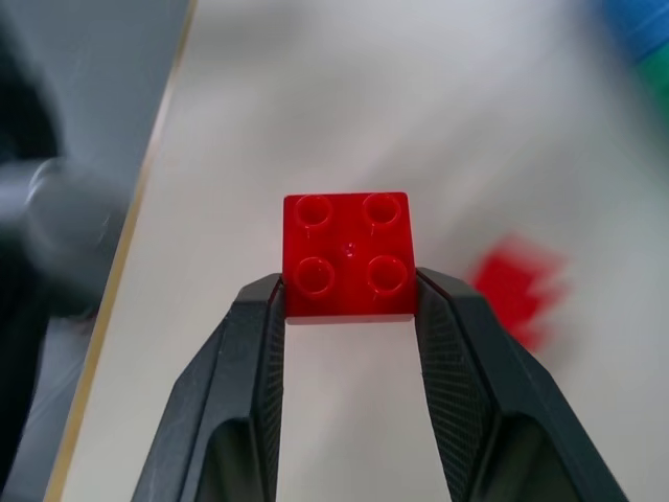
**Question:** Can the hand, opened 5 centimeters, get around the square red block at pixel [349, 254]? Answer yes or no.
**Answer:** Yes.

